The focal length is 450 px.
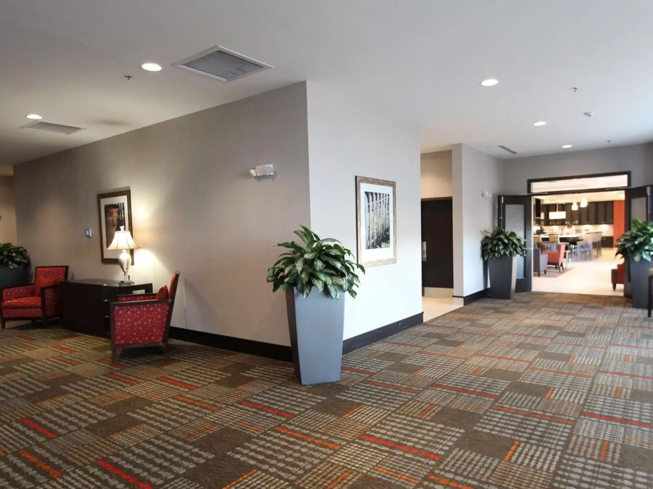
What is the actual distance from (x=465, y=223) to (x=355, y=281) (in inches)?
173

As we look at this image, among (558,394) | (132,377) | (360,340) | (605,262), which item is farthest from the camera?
(605,262)

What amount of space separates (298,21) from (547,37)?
1986mm

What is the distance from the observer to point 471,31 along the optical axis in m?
3.45

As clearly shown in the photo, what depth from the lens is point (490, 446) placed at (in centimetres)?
274

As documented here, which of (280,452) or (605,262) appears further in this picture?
(605,262)

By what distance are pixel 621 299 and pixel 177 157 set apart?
8049 millimetres

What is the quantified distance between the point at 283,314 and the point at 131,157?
3.45 meters

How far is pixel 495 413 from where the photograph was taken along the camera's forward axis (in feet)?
10.6

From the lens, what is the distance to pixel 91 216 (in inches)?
281

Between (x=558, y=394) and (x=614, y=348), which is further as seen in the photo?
(x=614, y=348)

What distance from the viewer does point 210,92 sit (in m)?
4.72

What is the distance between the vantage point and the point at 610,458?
256 cm

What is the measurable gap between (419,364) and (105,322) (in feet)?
13.7

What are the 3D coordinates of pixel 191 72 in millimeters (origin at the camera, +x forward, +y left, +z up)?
(4129, 1226, 1561)

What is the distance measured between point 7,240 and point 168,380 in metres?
8.39

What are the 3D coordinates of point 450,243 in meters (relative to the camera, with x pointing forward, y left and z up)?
(8.73, -2.41, 0.02)

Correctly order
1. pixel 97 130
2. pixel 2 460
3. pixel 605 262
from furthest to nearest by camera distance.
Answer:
pixel 605 262 > pixel 97 130 > pixel 2 460

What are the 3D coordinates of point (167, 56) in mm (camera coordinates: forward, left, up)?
(3766, 1314, 1557)

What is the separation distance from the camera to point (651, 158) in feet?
27.8

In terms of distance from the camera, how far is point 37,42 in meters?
3.47

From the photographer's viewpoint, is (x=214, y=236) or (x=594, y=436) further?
(x=214, y=236)

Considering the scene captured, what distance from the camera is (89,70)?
13.3ft
